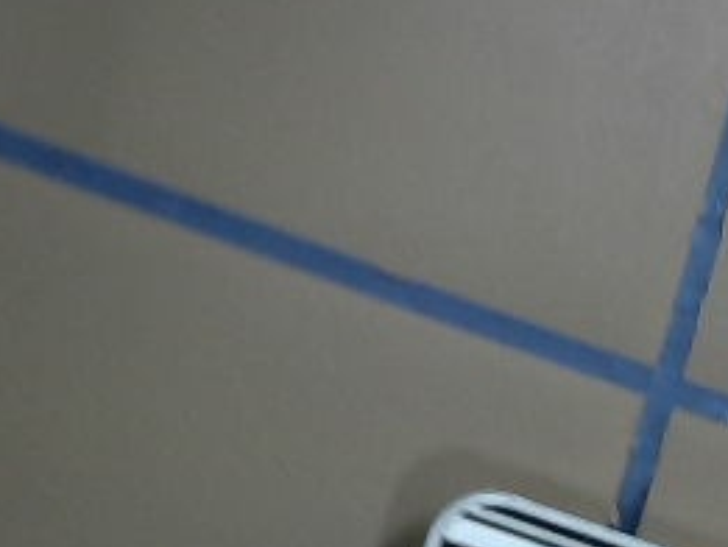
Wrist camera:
Q1. Could you estimate how far the spot at pixel (400,397) is from the camera?
A1. 0.402 m

Q2. How far does the spot at pixel (617,29) lie from the point of view of this shot?
A2. 0.428 m

Q3. From the camera, how far is the spot at pixel (85,40)?
A3. 0.395 m

Q4. Estimate how far from the lens the spot at pixel (149,113) is.
A4. 0.396 m

Q5. Estimate how far from the lens the spot at pixel (542,46) is.
A5. 0.422 m

Q6. How far from the camera would you say the spot at pixel (456,252) is?
A6. 0.410 m

